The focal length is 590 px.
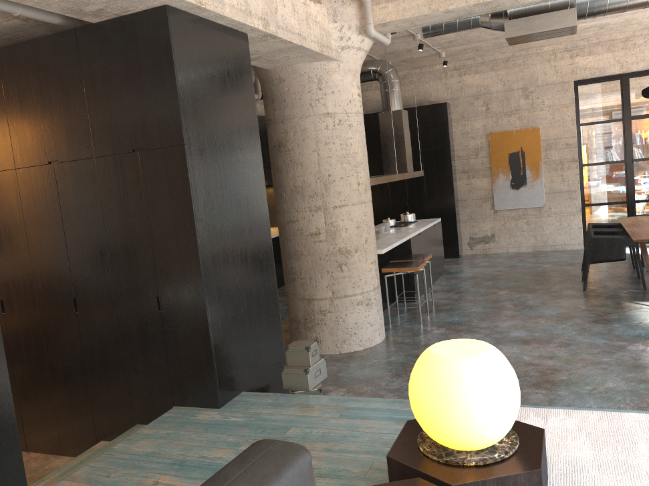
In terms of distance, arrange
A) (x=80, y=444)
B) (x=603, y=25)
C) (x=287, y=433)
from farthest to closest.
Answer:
(x=603, y=25)
(x=80, y=444)
(x=287, y=433)

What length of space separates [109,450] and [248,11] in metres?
3.07

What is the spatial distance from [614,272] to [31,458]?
794cm

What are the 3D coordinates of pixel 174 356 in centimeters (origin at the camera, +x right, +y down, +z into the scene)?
(-100, 75, 395)

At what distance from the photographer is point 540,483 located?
7.45 ft

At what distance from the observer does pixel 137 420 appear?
416 centimetres

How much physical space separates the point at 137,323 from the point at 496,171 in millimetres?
8968

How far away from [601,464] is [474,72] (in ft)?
32.3

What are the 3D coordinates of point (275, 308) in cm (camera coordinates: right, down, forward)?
(-39, 51, 466)

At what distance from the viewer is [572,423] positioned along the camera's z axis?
312 cm

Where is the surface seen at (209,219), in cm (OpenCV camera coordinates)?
(-75, -15, 389)

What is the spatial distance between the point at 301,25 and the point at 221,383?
310 centimetres

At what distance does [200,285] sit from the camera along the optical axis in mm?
3788

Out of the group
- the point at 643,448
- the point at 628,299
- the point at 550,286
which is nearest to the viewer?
the point at 643,448

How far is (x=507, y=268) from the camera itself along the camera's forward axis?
10003 millimetres

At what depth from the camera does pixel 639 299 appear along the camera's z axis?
7.16 metres

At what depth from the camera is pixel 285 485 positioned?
1.55m

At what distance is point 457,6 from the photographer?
219 inches

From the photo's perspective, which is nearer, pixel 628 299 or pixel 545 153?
pixel 628 299

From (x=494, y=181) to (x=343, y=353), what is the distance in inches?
257

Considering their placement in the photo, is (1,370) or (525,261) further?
(525,261)

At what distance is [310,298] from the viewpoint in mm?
6287

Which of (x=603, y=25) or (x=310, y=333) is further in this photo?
(x=603, y=25)
